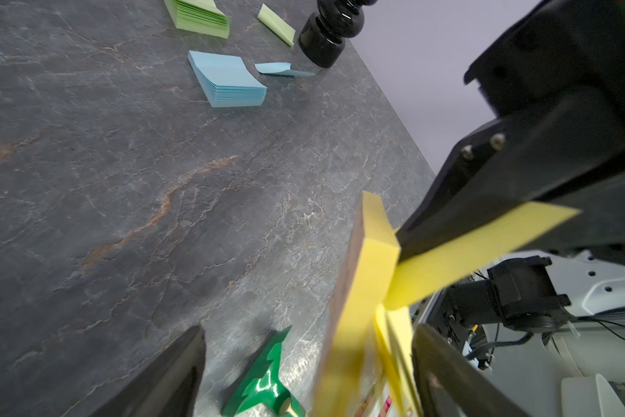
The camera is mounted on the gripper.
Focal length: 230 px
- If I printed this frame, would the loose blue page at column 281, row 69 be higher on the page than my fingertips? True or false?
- True
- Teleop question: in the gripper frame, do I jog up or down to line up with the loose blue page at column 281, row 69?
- Up
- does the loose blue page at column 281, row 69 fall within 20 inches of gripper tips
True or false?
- True
